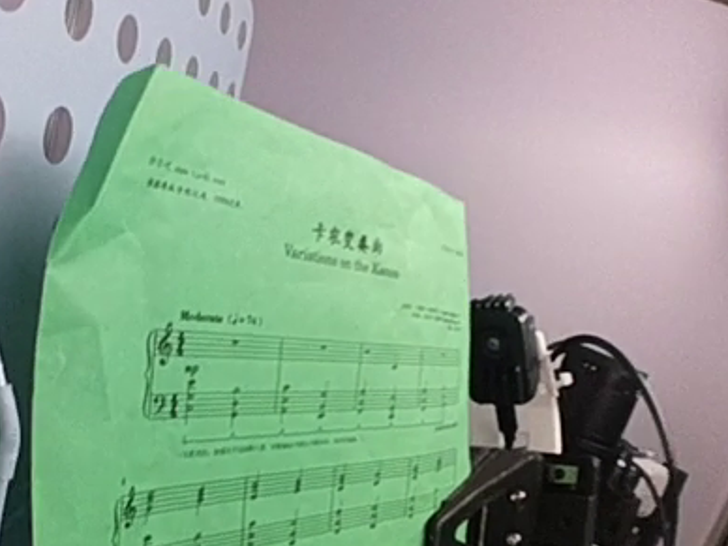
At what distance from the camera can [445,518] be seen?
0.810ft

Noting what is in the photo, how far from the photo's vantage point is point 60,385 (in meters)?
0.13

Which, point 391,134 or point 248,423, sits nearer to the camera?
point 248,423

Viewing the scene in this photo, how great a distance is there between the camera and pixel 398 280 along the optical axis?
234mm

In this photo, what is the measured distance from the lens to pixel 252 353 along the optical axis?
0.591 feet

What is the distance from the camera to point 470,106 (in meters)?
0.74

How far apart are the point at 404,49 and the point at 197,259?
2.122ft

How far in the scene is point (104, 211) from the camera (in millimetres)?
144

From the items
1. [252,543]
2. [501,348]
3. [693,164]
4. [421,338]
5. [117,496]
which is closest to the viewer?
[117,496]

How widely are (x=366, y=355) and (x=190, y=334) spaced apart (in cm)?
7.3

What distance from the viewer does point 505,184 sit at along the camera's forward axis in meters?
0.73

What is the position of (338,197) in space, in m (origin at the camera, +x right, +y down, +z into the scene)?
(-0.008, -0.025, 0.211)

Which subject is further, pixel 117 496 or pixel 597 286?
pixel 597 286

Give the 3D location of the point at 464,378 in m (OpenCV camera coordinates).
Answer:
(0.043, 0.044, 0.268)

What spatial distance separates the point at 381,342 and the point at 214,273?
7.6 cm

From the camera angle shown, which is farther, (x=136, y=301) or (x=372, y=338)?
(x=372, y=338)

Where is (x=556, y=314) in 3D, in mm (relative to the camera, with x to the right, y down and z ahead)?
(227, 45, 732)

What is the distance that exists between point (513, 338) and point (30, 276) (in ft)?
0.71

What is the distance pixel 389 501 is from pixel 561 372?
189 mm

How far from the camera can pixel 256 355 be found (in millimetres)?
182

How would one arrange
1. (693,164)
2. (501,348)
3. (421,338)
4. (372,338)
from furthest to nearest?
(693,164) > (501,348) > (421,338) > (372,338)

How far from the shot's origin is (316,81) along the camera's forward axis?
0.77 meters

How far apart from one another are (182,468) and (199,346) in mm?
33
